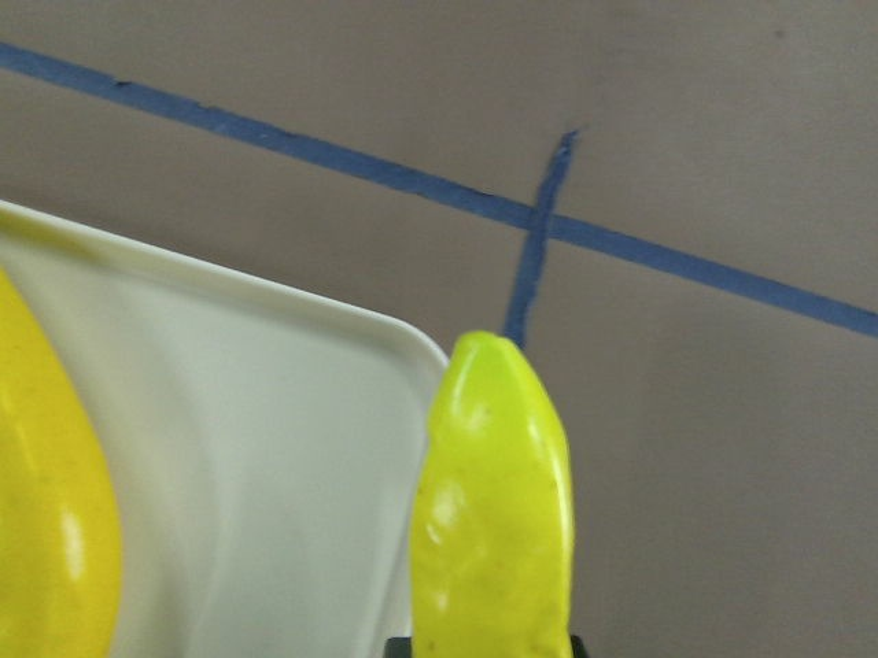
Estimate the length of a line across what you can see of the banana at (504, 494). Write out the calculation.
Actual span ≈ 3.6 cm
Endpoints: (416, 494), (571, 494)
Apparent span = 571 − 416 = 155 px
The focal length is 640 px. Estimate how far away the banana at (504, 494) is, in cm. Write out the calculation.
Depth = focal length × actual span / apparent span = 640 × 3.6 / 155 = 14.9 cm
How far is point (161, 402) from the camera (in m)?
0.224
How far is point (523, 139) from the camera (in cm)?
25.1
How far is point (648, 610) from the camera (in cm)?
23.3
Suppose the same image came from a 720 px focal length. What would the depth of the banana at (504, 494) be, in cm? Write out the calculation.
Depth = focal length × actual span / apparent span = 720 × 3.6 / 155 = 16.7 cm
